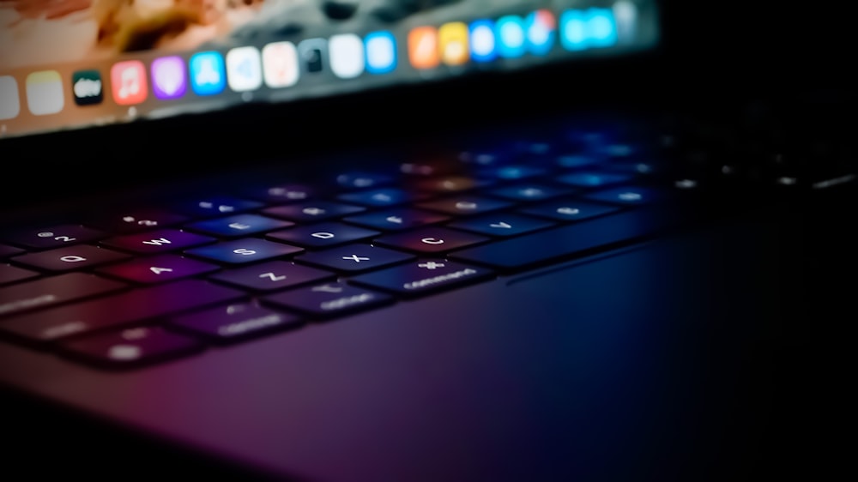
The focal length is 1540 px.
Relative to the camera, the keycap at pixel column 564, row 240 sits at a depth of 0.323m.
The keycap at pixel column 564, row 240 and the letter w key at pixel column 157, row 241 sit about 0.086m from each other.
